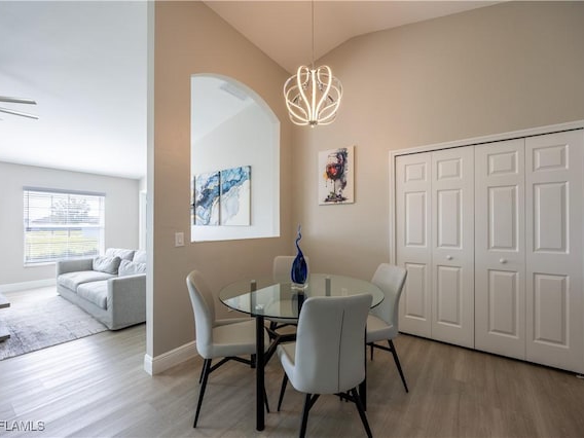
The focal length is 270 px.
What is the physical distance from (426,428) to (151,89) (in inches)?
121

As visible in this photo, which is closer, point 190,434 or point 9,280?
point 190,434

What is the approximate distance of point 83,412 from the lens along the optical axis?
5.80 ft

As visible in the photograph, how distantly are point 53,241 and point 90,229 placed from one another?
2.21 feet

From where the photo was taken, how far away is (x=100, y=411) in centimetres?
177

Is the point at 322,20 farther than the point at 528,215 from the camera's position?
Yes

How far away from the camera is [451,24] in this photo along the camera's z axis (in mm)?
2634

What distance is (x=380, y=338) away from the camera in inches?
74.8

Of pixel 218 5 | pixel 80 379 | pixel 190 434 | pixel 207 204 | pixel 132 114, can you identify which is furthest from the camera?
pixel 207 204

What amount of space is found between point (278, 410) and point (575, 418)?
73.8 inches

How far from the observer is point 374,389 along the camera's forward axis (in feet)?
6.42

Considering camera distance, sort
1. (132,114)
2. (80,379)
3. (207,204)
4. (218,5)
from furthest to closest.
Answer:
1. (207,204)
2. (132,114)
3. (218,5)
4. (80,379)

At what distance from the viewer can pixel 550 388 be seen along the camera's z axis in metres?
1.93

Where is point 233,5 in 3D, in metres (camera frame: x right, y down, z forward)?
(-0.57, -2.10, 2.66)

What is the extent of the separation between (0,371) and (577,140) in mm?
5055

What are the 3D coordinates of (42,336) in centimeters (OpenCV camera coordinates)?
(-269, 127, 301)

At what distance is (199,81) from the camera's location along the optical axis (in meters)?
3.55

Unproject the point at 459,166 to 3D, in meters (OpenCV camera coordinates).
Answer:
(1.66, -0.53, 2.58)

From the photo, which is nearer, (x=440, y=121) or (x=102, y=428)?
(x=102, y=428)

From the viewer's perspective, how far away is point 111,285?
312 cm

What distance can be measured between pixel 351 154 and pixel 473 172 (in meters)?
1.28

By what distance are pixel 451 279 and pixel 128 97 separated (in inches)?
172

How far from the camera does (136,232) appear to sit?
22.6ft
